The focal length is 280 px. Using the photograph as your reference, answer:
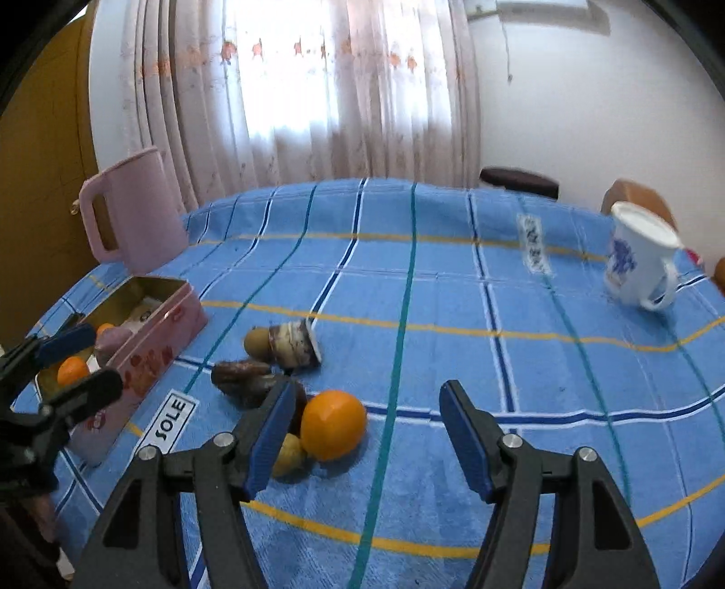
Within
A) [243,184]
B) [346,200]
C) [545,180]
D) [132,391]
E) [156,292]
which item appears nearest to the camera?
[132,391]

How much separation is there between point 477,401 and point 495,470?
10.1 centimetres

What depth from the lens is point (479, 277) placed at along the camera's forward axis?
0.265 meters

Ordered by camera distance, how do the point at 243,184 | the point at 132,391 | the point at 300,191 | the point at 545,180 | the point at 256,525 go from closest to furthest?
the point at 256,525
the point at 132,391
the point at 300,191
the point at 243,184
the point at 545,180

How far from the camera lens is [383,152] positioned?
1.366 m

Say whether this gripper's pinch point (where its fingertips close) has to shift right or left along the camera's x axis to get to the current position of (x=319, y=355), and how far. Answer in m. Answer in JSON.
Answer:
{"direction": "left", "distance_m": 0.033}

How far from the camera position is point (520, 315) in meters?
0.215

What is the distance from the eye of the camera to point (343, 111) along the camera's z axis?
1.111 metres

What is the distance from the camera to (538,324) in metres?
0.205

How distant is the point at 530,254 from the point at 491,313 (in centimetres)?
13.6

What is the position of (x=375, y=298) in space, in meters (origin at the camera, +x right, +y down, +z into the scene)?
(0.009, -0.012, 0.252)

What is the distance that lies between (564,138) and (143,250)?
2536 mm

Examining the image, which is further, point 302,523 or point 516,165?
point 516,165

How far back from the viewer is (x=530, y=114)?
151.1cm

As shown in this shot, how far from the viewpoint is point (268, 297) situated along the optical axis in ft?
0.877

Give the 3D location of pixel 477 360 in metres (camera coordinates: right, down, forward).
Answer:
(0.079, 0.034, 0.184)

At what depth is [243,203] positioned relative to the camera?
423 mm

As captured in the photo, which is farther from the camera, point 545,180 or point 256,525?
point 545,180

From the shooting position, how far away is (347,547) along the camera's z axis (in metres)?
0.097

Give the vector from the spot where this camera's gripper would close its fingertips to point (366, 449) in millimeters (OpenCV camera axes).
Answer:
(0, 40, 13)

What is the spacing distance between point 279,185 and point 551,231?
1155 mm

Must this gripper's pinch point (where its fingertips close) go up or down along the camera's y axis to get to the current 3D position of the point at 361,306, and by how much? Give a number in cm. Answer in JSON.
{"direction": "up", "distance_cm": 4.2}

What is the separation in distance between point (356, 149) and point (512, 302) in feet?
4.252

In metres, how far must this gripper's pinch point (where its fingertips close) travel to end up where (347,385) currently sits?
0.053

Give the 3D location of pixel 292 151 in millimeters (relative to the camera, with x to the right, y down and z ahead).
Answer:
(-330, -732, 1087)

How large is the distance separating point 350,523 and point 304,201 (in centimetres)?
40.1
